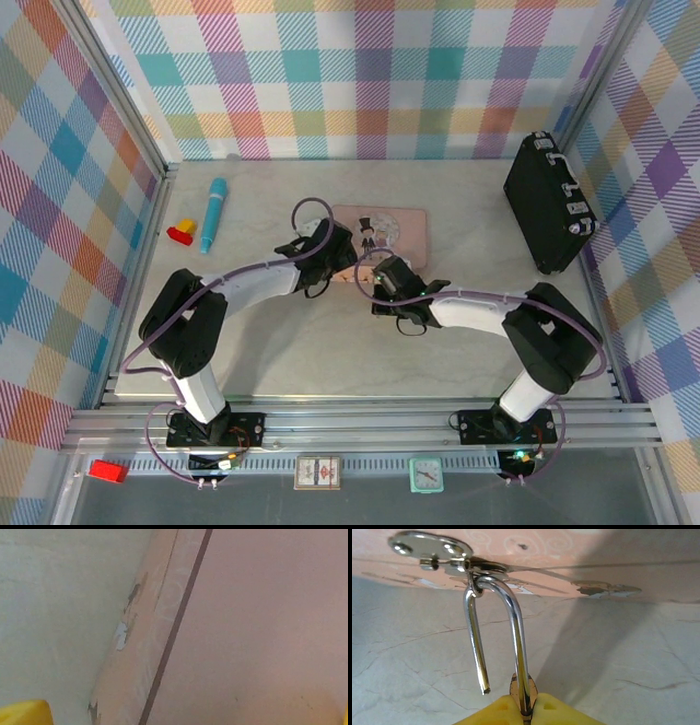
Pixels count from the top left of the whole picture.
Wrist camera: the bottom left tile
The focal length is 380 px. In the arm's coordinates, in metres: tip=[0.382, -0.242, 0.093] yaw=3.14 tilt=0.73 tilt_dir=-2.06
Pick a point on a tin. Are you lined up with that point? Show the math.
Tin: pixel (305, 588)
Where the gripper would land if it went straight down: (196, 721)
Error right in the picture ≈ 0.025 m
Error up in the picture ≈ 0.033 m
Picture right, in the arm's axes = (cos(yaw), sin(yaw)) = (cos(3.14), sin(3.14)) = (-1.000, 0.002)
Picture up, in the arm's axes = (-sin(yaw), cos(yaw)) = (-0.002, -1.000)
Move = error right × picture right + error up × picture up = 0.025 × (-1.000, 0.002) + 0.033 × (-0.002, -1.000) = (-0.025, -0.033) m
Goal = tip + move = (0.382, -0.242) + (-0.025, -0.033) = (0.357, -0.275) m
Length of the move = √((-0.025)² + (-0.033)²) = 0.041 m
Lined up (within 0.02 m)? 0.041 ≥ 0.02, so no
